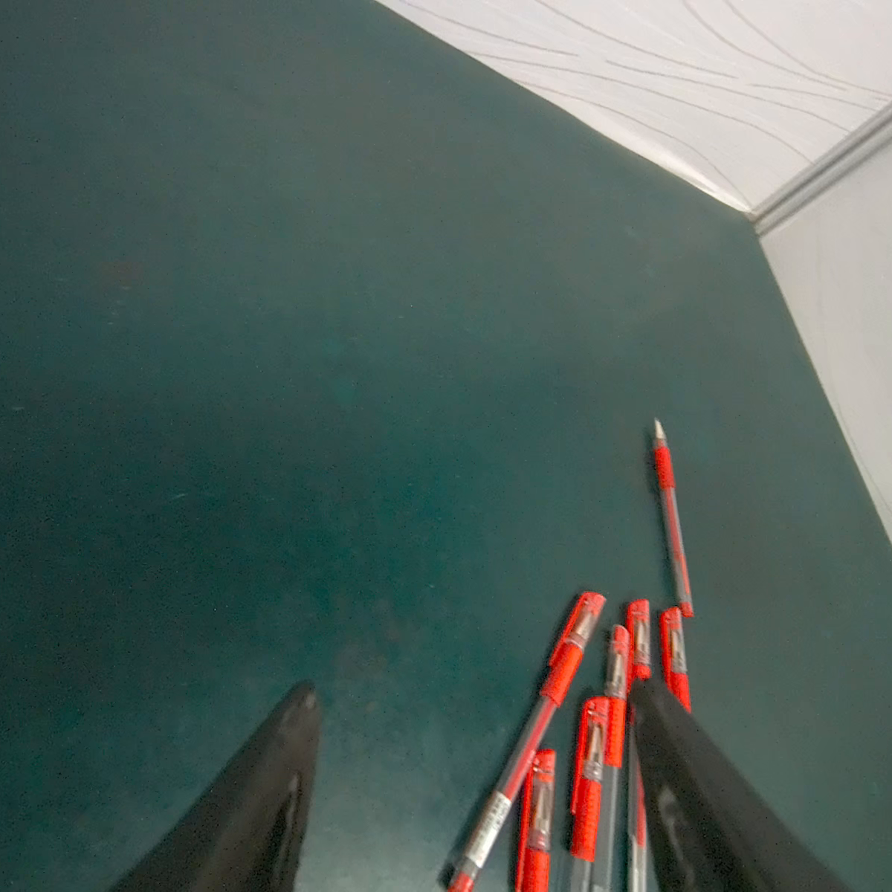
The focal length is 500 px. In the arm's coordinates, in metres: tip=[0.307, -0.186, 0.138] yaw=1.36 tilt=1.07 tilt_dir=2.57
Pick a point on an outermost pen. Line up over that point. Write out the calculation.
Outermost pen: pixel (658, 447)
Going straight down, the gripper lands at: (298, 717)
Error right in the image ≈ 0.233 m
Error up in the image ≈ 0.164 m
Image right, in the arm's axes = (cos(yaw), sin(yaw)) = (cos(1.36), sin(1.36)) = (0.209, 0.978)
Image up, in the arm's axes = (-sin(yaw), cos(yaw)) = (-0.978, 0.209)
Move = error right · image right + error up · image up = 0.233 · (0.209, 0.978) + 0.164 · (-0.978, 0.209) = (-0.112, 0.262) m
Target = tip + move = (0.307, -0.186) + (-0.112, 0.262) = (0.195, 0.076) m
Distance to move = √((-0.112)² + 0.262²) = 0.285 m
Already lined up (within 0.02 m)? 0.285 ≥ 0.02, so no
